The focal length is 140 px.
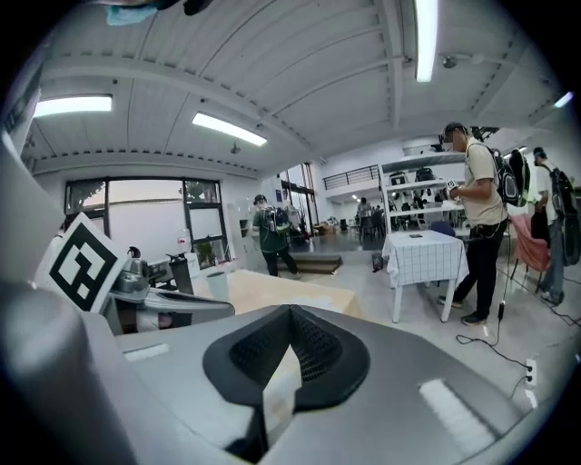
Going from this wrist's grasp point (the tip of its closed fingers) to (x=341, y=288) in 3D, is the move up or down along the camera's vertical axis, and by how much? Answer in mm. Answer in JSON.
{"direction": "down", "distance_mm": 734}

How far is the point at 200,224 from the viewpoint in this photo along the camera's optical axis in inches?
116.40

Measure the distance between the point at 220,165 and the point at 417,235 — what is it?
3.96 m

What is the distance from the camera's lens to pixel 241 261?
10.597ft

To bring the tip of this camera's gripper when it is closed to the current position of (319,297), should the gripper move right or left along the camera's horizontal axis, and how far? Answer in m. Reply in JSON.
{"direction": "right", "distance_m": 0.107}

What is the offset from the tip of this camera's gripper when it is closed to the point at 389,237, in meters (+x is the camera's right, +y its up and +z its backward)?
(1.137, 0.044, -1.261)

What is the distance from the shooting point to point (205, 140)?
2017 mm

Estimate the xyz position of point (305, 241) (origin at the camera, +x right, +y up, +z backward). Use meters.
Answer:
(0.575, -0.175, -5.254)

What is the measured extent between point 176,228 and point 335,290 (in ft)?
11.08

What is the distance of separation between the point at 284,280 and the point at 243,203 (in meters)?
2.91

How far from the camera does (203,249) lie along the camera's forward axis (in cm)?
302.4

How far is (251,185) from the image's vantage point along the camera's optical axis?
12.788 ft

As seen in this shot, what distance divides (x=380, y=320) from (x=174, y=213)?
155.57 inches

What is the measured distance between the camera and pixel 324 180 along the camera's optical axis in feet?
19.48

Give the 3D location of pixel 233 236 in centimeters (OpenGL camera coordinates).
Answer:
(-139.6, 0.1, -324.1)

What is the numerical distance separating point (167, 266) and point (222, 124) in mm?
2882

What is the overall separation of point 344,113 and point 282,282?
2.88 m

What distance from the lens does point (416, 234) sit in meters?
1.20

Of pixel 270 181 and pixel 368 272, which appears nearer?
pixel 368 272

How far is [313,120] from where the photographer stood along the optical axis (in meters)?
2.05

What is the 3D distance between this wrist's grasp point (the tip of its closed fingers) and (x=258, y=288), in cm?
56.4

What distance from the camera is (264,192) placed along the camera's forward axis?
429.6 cm

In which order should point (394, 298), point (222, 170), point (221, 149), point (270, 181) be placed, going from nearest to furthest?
point (394, 298)
point (221, 149)
point (222, 170)
point (270, 181)

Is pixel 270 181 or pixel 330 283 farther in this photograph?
pixel 270 181

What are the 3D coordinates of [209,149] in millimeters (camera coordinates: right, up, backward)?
(-1678, 1804, -2320)

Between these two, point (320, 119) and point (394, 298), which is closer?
point (394, 298)

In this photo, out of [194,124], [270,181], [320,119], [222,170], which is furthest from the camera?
[270,181]
